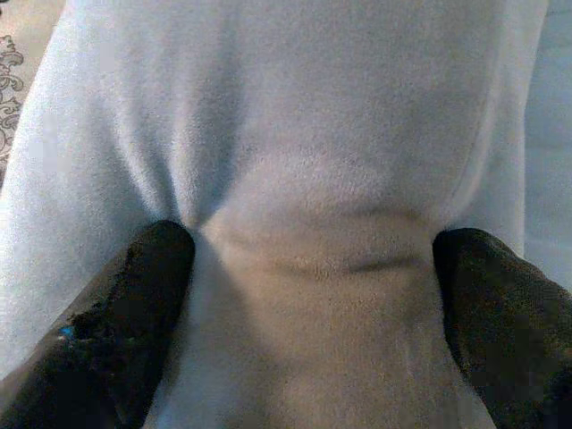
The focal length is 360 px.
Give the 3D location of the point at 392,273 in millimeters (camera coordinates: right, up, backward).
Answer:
(24, -14, -82)

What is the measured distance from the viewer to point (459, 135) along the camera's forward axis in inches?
3.13

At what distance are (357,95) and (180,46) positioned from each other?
0.039 meters

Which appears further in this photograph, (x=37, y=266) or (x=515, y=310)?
(x=37, y=266)

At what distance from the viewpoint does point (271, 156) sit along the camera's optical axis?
7.9cm

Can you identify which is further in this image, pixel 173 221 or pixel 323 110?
pixel 173 221

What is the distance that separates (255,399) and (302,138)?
0.057m

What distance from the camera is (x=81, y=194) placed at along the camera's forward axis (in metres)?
0.090

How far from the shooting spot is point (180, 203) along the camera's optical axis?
9.1cm

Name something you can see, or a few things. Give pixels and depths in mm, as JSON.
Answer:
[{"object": "fabric", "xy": [312, 135], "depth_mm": 75}]

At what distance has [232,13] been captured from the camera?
7.3 cm

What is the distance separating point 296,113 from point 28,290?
7.8 centimetres

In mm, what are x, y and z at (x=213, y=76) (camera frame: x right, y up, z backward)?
(-15, 29, -77)

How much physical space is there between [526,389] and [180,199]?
0.265ft

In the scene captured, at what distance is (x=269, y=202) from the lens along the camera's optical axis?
0.082m

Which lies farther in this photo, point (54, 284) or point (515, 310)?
point (54, 284)

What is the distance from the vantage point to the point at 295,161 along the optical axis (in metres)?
0.077

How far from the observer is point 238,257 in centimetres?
8.8
